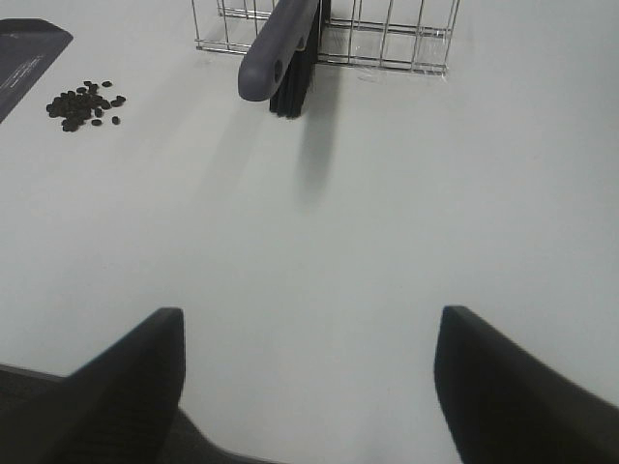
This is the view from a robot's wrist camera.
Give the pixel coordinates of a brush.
(280, 53)

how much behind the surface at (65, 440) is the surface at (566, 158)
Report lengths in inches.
16.0 inches behind.

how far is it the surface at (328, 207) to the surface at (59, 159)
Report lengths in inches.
Roughly 10.3 inches in a straight line.

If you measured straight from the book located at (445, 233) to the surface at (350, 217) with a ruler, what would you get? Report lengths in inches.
The camera can't see the book from here.

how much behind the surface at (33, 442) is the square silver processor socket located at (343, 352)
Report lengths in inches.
I'd need a view that shows the square silver processor socket, and this one doesn't.

